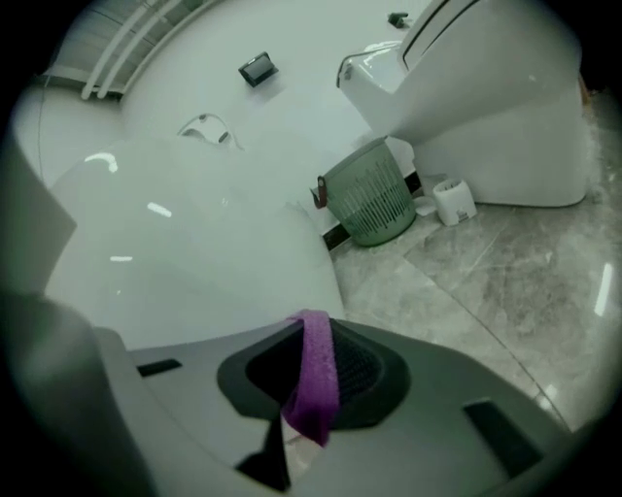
[request] Which object lies further away from the lens, the surface at (414, 270) or the surface at (342, 169)? Use a full sentence.
[reply] Ranking the surface at (414, 270) and the surface at (342, 169) by depth, the farther comes out as the surface at (342, 169).
[request] What is the Euclidean distance between the surface at (342, 169) and the surface at (414, 270) in inches? Use a full sentence.
[reply] Between the surface at (342, 169) and the surface at (414, 270), the distance is 13.2 inches.
[request] Verify: the surface at (418, 134) has smaller depth from the camera than the surface at (381, 311). Answer yes or no.
[reply] No.
[request] What's the distance to the surface at (364, 195) from the camera position in inches? Use a full sentence.
[reply] Seen from the camera, the surface at (364, 195) lies at a depth of 17.0 inches.
[request] How far does the camera sit from the surface at (268, 136) in inches? Use a full sentence.
[reply] The distance from the camera to the surface at (268, 136) is 24.8 inches.
[request] From the surface at (364, 195), how far is the surface at (376, 316) in inches? Use a full sentence.
[reply] The surface at (364, 195) and the surface at (376, 316) are 13.6 inches apart.
[request] Find the distance between the surface at (376, 316) and the camera. Use inches. Answer in a sentence.
[reply] The camera's distance to the surface at (376, 316) comes out to 11.0 inches.
[request] Give the 3D distance separating the surface at (268, 136) and the surface at (418, 134). Use inches. Use a full sentence.
[reply] In the real scene, the surface at (268, 136) and the surface at (418, 134) are separated by 26.4 inches, point to point.
